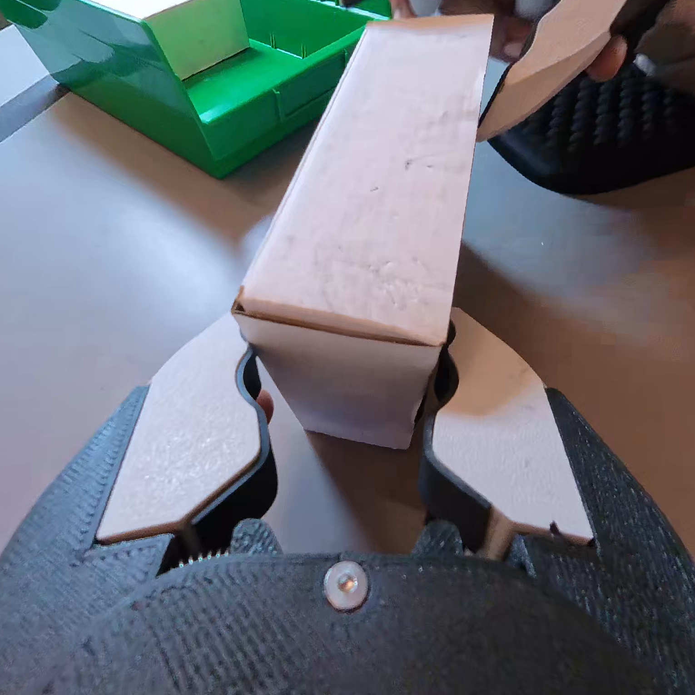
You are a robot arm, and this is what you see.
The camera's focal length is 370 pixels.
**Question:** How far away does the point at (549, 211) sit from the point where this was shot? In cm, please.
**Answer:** Its depth is about 25.1 cm.

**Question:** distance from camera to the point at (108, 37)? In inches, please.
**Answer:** The camera is 8.7 in from the point at (108, 37).

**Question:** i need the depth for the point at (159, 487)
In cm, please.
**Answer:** Roughly 6.8 cm.

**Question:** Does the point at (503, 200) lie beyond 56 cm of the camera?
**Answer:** No

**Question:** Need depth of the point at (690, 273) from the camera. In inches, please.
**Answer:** The depth is 8.7 in.

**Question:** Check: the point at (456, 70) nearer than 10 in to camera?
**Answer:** Yes

